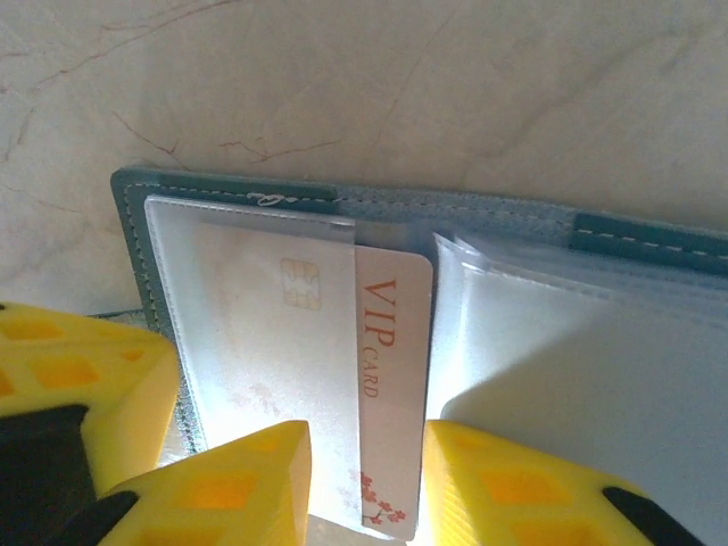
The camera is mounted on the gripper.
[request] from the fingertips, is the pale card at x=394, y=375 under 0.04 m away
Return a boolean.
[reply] true
